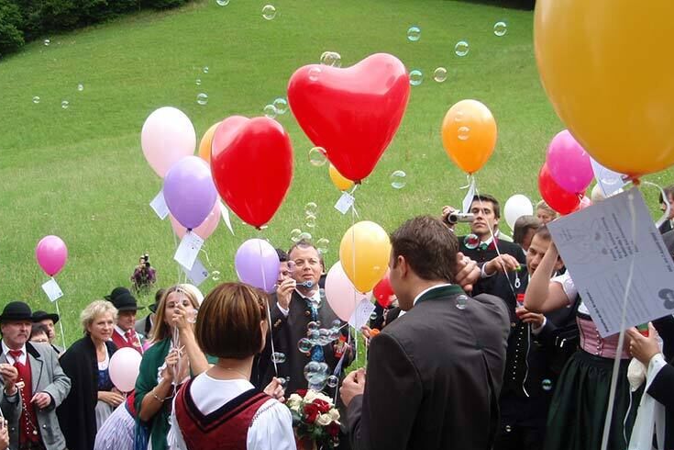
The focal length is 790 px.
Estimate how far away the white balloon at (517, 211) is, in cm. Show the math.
Edge pixels: (504, 218), (530, 200)
Actual span ≈ 29.2 cm
Span in pixels = √((530 − 504)² + (218 − 200)²) = 32 px
Depth = focal length × actual span ÷ span in pixels = 790 × 29.2 ÷ 32 = 720.9 cm
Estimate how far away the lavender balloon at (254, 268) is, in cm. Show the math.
Edge pixels: (258, 238), (258, 288)
Actual span ≈ 31.9 cm
Span in pixels = 288 − 238 = 50 px
Depth = focal length × actual span ÷ span in pixels = 790 × 31.9 ÷ 50 = 504.0 cm
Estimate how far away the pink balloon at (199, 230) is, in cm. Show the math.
Edge pixels: (172, 231), (221, 215)
Actual span ≈ 34.8 cm
Span in pixels = √((221 − 172)² + (231 − 215)²) = 52 px
Depth = focal length × actual span ÷ span in pixels = 790 × 34.8 ÷ 52 = 528.7 cm
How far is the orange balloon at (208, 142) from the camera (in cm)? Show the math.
Edge pixels: (219, 121), (207, 163)
Actual span ≈ 31.5 cm
Span in pixels = √((219 − 207)² + (163 − 121)²) = 44 px
Depth = focal length × actual span ÷ span in pixels = 790 × 31.5 ÷ 44 = 565.6 cm
